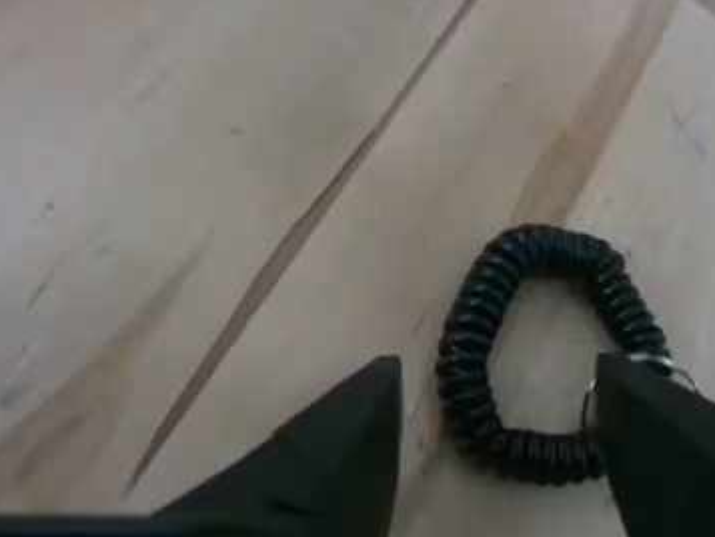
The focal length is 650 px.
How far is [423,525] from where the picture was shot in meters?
0.114

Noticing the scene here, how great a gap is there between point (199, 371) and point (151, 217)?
0.094ft

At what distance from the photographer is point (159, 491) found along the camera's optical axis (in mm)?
108

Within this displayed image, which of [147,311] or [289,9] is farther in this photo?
[289,9]

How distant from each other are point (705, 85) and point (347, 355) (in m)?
0.117

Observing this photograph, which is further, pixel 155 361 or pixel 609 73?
pixel 609 73

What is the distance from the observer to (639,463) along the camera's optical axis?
0.084 meters

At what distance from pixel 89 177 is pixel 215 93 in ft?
0.091

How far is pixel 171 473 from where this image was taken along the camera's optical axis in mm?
109

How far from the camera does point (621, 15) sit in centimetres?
15.7

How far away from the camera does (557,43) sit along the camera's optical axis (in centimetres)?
15.0

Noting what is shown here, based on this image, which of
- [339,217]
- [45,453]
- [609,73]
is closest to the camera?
[45,453]

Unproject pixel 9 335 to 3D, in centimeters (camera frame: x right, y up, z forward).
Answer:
(-5.5, -1.1, 11.1)

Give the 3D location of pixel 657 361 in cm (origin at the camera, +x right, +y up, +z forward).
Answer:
(6.0, -1.9, 12.3)

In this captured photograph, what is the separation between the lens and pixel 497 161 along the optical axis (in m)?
0.137

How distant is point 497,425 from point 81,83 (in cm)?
9.8

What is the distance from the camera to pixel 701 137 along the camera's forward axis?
5.94 inches

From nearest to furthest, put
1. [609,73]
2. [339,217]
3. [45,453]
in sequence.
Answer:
[45,453] < [339,217] < [609,73]

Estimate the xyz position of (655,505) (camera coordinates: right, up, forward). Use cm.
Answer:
(3.8, -3.1, 7.9)

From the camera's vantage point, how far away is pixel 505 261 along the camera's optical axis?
12.4 centimetres

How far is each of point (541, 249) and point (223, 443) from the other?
6.9cm

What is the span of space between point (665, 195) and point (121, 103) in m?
0.117

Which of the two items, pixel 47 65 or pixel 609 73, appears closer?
pixel 47 65
